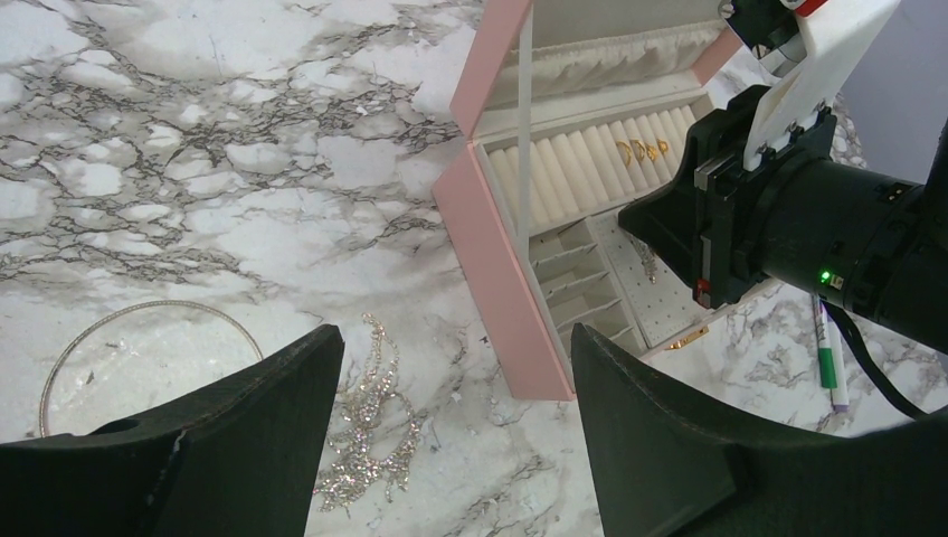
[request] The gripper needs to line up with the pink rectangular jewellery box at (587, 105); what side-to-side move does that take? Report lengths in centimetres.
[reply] Right 8.7 centimetres
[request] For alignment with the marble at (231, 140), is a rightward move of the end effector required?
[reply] No
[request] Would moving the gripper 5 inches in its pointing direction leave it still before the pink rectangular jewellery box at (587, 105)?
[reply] Yes
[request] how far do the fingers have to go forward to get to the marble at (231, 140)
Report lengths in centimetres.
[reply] 19.6 centimetres
